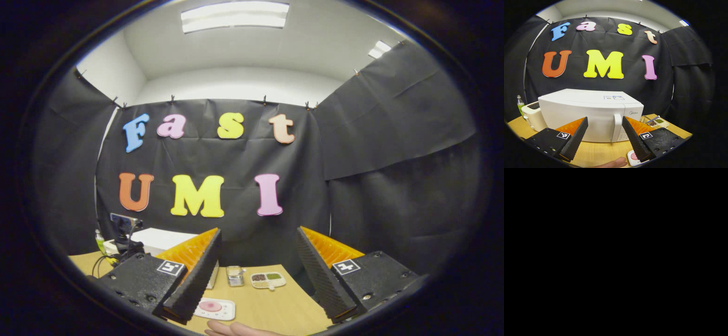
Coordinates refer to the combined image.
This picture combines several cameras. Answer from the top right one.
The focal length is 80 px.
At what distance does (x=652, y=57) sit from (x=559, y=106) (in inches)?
34.33

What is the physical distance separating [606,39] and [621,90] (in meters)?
0.584

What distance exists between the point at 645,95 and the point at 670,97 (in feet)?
1.360

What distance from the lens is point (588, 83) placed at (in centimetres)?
57.4

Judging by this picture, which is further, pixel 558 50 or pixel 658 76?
pixel 658 76

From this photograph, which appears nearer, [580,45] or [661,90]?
[580,45]

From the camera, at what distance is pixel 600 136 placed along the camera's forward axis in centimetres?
20.3

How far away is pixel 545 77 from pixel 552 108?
1.729ft

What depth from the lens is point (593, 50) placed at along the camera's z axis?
584 mm

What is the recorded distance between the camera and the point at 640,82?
65.8cm

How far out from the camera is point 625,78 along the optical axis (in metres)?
0.643

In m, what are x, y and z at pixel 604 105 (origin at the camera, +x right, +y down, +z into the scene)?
(-0.033, 0.072, 0.209)

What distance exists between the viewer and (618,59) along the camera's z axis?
641 millimetres

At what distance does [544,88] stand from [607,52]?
0.698 m

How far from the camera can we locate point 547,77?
448 mm

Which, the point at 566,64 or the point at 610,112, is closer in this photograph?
the point at 610,112

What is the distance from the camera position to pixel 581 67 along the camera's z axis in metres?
0.557

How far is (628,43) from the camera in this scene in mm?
671

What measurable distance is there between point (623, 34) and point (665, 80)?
75.6cm

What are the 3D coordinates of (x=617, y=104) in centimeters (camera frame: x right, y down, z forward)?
(0.7, 7.3, 22.9)

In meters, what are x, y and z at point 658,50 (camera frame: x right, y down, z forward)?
(0.547, -0.461, 0.735)
